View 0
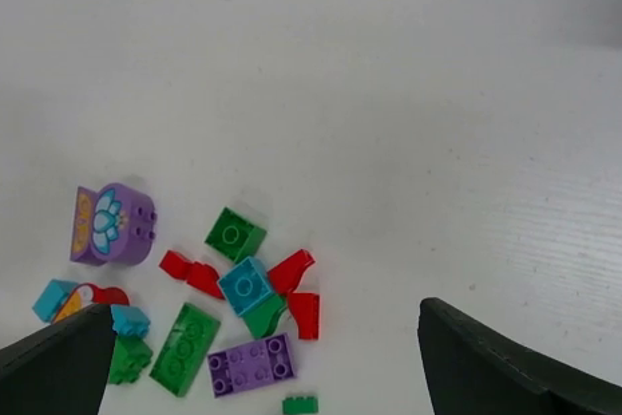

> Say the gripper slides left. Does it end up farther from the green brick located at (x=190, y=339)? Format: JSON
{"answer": false}
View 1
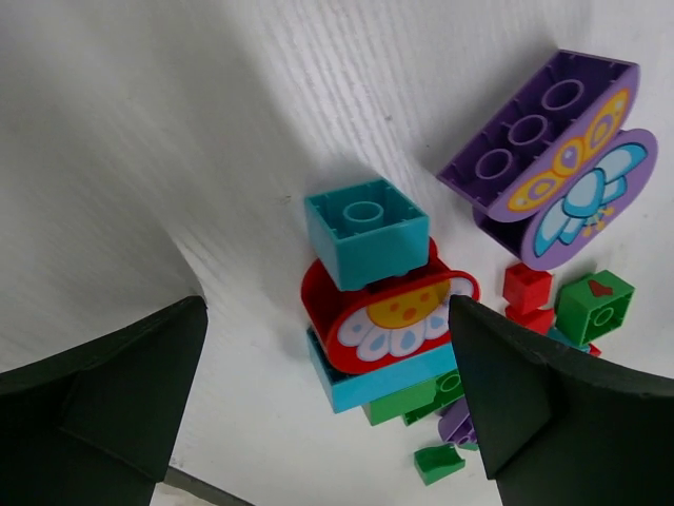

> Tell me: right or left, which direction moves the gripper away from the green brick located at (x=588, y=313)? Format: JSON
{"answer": "left"}
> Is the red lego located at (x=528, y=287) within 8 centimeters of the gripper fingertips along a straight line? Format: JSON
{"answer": false}
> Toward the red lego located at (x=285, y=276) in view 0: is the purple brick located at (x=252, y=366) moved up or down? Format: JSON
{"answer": "up"}
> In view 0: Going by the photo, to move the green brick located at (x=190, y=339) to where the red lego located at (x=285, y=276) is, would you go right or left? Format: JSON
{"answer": "right"}
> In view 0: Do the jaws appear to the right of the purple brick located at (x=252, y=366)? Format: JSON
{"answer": true}
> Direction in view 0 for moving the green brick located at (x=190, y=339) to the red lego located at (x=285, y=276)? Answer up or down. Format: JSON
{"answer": "up"}
